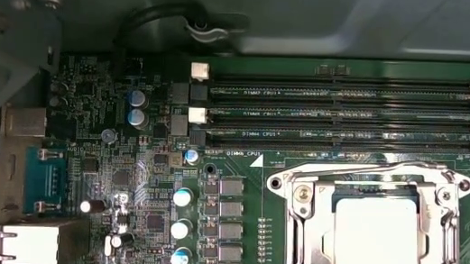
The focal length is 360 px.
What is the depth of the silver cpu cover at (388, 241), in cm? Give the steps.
Physical size ~ 8.3 cm
Edge pixels: (285, 242), (459, 241)
Apparent size = sqrt((459 - 285)**2 + (242 - 241)**2) = 174 px
Depth = focal length * physical size / apparent size = 360 * 8.3 / 174 = 17.2 cm
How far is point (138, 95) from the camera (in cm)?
16.7
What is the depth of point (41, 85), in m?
0.167
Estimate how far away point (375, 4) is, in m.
0.133
